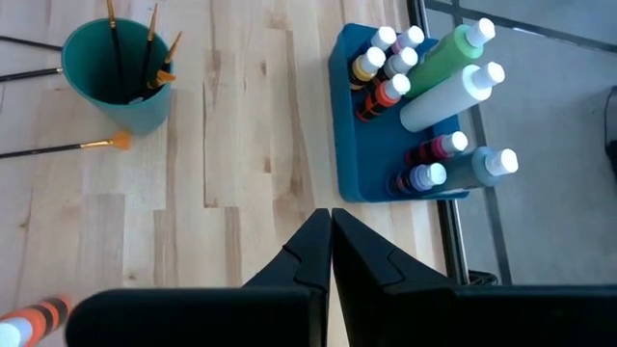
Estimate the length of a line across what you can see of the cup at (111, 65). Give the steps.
True span ≈ 12.1 cm
Edges: (94, 21), (138, 134)
Apparent span = √((138 - 94)² + (134 - 21)²) = 121 px
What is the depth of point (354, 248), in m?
0.075
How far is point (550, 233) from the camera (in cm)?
179.8
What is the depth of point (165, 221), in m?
0.370
